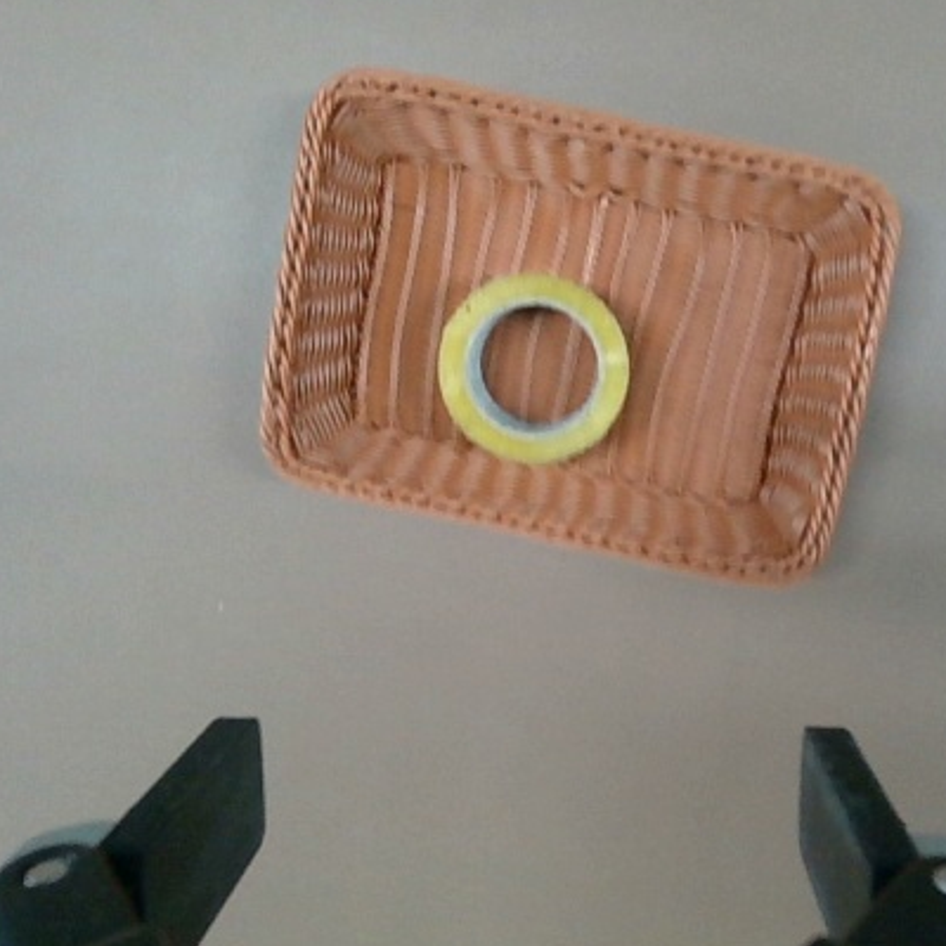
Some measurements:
Counting pixel columns from the left edge, does the brown basket at pixel (739,261) come before the middle column?
No.

If you wanted to hide one of these under the other, which would go on top, the brown basket at pixel (739,261) or the tape at pixel (533,443)?
The brown basket.

If someone claimed the brown basket at pixel (739,261) is larger than the tape at pixel (533,443), would they be in error?
No.

